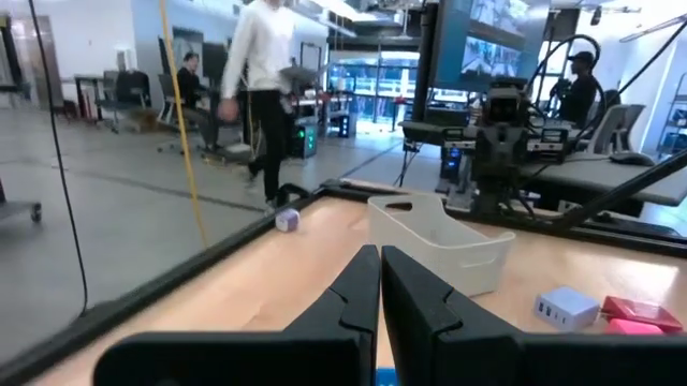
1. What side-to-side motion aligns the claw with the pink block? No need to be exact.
Right: 28 centimeters
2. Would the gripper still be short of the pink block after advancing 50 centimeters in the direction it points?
No
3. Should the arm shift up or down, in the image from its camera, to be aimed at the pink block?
Down
